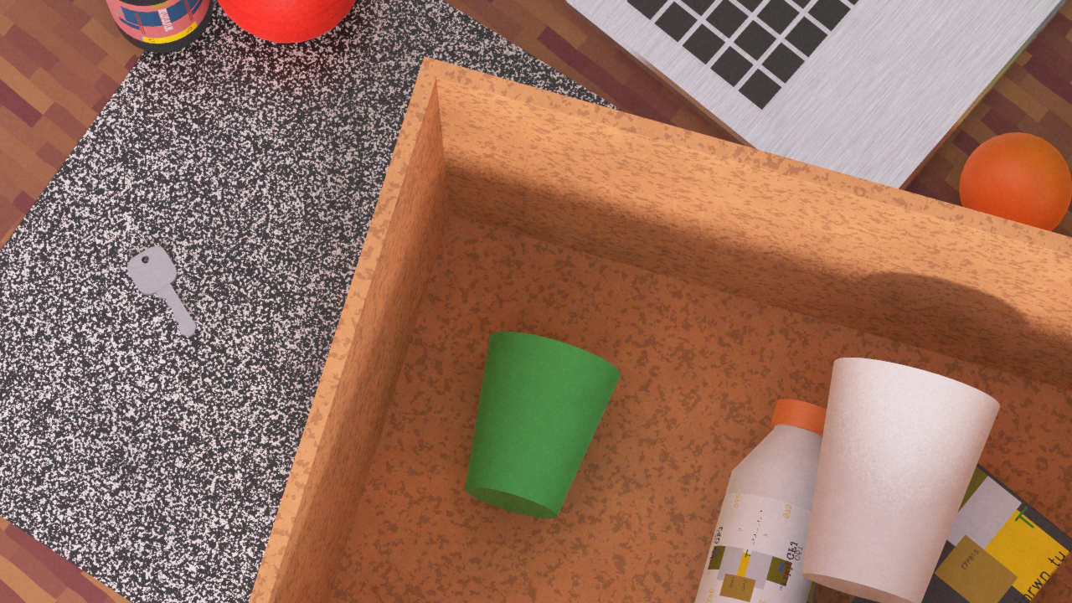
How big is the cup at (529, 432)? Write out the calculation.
Actual size ≈ 8.9 cm
Edges: (504, 509), (559, 342)
Size in pixels = √((559 - 504)² + (509 - 342)²) = 176 px
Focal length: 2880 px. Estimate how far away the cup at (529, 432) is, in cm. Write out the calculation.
Distance = focal length · actual size / size in pixels = 2880 · 8.9 / 176 = 145.6 cm
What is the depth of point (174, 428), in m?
1.465
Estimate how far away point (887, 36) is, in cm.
150.7
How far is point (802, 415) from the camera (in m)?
1.421
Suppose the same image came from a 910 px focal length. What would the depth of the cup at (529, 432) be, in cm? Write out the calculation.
Distance = focal length · actual size / size in pixels = 910 · 8.9 / 176 = 46.0 cm
